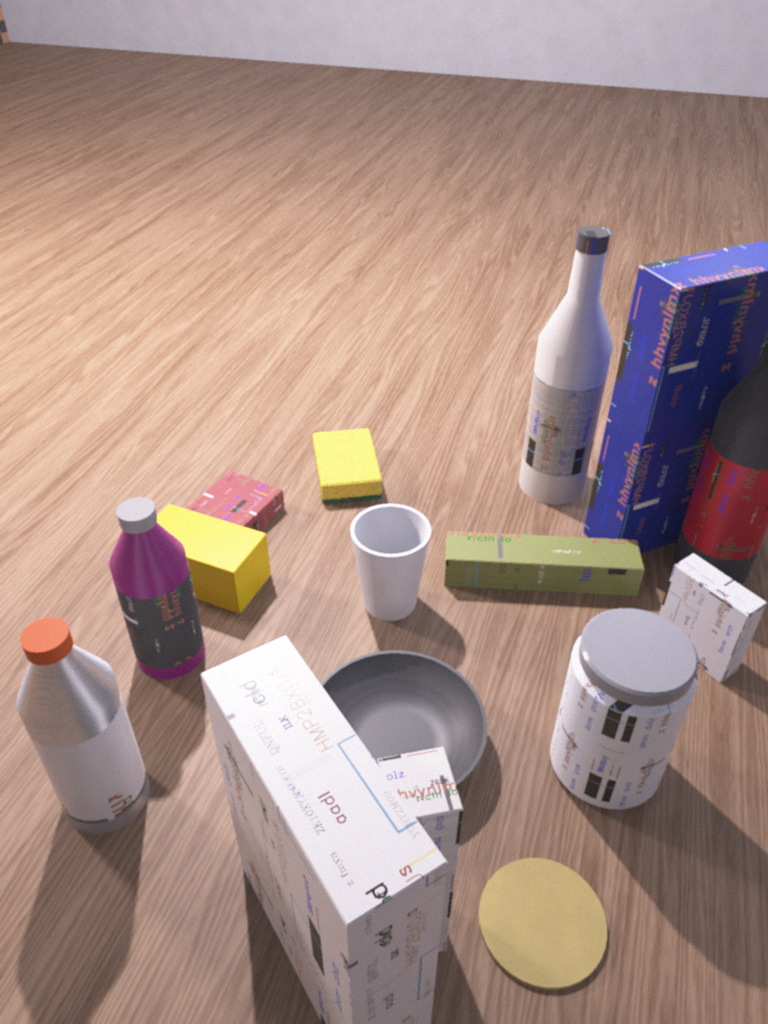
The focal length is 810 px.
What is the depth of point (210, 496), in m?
0.896
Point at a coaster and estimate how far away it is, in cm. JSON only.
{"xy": [542, 923], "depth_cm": 56.5}
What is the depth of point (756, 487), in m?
0.741
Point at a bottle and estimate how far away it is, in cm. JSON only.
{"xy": [569, 381], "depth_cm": 82.7}
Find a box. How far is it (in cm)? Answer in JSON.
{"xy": [327, 842], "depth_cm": 37.9}
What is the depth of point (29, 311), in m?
1.304
